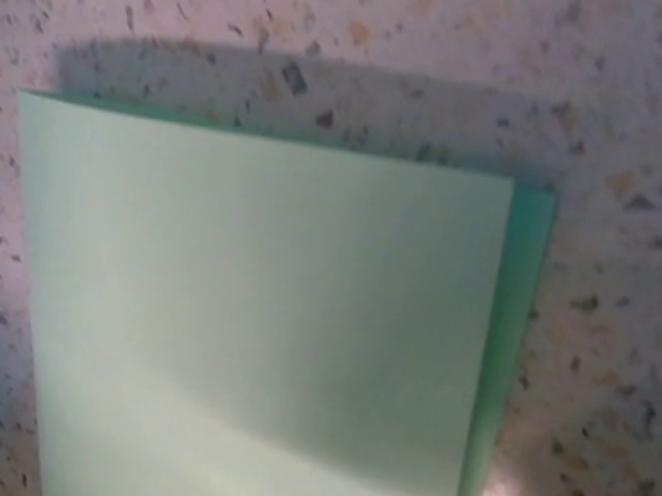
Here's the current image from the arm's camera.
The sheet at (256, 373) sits 116 millimetres from the camera.
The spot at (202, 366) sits 123 millimetres from the camera.
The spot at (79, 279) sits 139 millimetres from the camera.
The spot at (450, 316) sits 96 millimetres from the camera.
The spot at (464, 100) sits 91 millimetres from the camera.
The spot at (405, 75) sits 95 millimetres from the camera.
